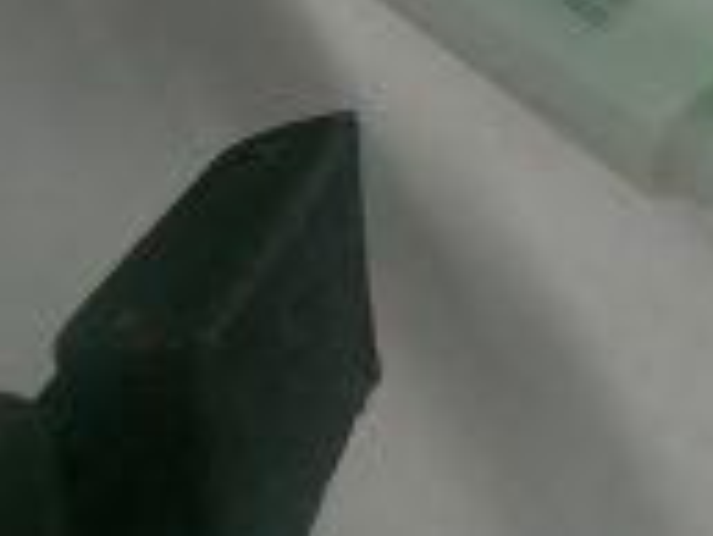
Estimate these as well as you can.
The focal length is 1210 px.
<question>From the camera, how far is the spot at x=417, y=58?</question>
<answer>That's 23.8 cm.</answer>
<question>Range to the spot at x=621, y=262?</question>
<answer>I'd say 21.0 cm.</answer>
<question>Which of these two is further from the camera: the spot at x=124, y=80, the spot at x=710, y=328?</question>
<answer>The farther one is the spot at x=124, y=80.</answer>
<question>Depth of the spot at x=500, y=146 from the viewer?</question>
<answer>It's 22.5 cm away.</answer>
